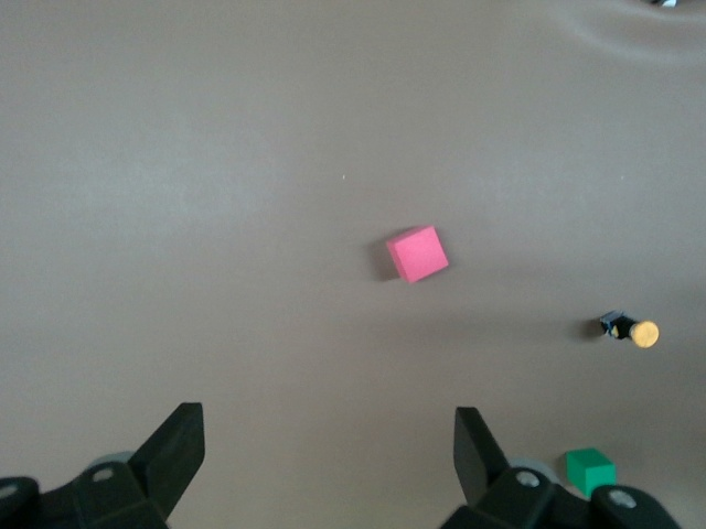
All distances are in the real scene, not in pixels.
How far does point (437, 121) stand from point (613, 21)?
0.30 meters

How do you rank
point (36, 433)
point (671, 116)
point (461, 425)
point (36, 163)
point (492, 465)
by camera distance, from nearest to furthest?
1. point (492, 465)
2. point (461, 425)
3. point (36, 163)
4. point (36, 433)
5. point (671, 116)

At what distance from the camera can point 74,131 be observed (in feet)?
1.87

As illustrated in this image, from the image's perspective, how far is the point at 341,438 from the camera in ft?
2.16

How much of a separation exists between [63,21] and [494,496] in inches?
28.43

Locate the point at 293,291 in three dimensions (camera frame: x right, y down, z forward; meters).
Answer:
(-0.091, 0.032, 0.626)

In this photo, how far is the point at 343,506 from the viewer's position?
2.204ft

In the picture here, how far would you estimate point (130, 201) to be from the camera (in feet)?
1.93

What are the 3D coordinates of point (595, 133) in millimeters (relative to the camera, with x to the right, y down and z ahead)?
(364, -207, 646)

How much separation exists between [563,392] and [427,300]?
27.8cm

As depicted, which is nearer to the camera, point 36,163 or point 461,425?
point 461,425

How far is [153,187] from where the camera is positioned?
589 millimetres

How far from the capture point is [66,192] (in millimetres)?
578

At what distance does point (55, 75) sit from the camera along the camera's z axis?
0.56 meters

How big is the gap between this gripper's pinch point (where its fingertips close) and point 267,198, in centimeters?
48.6

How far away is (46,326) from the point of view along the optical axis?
59.5cm

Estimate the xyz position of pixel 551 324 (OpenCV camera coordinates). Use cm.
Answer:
(30.8, 8.8, 67.4)

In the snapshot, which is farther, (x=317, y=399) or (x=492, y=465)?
(x=317, y=399)

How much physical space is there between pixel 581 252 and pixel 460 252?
0.20m

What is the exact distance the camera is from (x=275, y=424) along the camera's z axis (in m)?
0.65

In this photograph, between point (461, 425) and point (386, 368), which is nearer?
point (461, 425)

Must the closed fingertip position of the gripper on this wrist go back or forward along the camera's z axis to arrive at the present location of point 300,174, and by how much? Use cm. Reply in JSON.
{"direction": "forward", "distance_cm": 44.4}

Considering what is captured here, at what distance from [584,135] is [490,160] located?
15.3 cm

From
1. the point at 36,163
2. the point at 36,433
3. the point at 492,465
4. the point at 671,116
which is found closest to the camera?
the point at 492,465

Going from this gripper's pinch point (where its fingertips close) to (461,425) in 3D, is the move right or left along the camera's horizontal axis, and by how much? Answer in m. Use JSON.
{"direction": "right", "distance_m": 0.047}

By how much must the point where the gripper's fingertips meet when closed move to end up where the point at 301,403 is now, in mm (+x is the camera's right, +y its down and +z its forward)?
(-72, 142, 482)

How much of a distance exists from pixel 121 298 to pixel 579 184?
0.70 m
